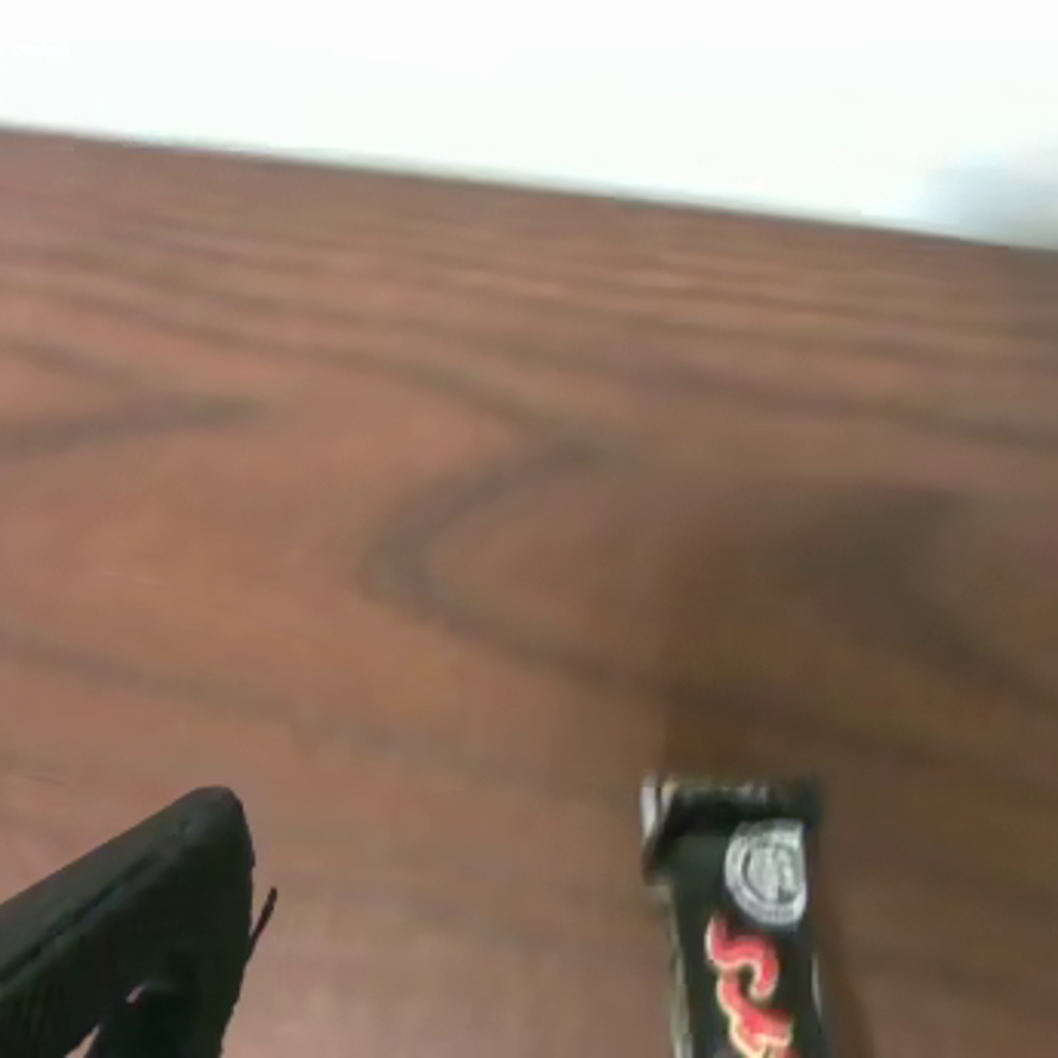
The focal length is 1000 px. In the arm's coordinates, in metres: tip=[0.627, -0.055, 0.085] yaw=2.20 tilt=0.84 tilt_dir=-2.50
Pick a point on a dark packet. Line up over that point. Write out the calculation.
Dark packet: at (730, 828)
Where the gripper would land: (658, 895)
Error right in the picture ≈ 0.012 m
Error up in the picture ≈ 0.010 m
Picture right, in the arm's axes = (cos(yaw), sin(yaw)) = (cos(2.20), sin(2.20)) = (-0.589, 0.808)
Picture up, in the arm's axes = (-sin(yaw), cos(yaw)) = (-0.808, -0.589)
Move = error right · picture right + error up · picture up = 0.012 · (-0.589, 0.808) + 0.010 · (-0.808, -0.589) = (-0.015, 0.004) m
New position = tip + move = (0.627, -0.055) + (-0.015, 0.004) = (0.612, -0.051) m
Length of the move = √((-0.015)² + 0.004²) = 0.016 m
Lined up before the move (within 0.02 m)? 0.016 < 0.02, so yes
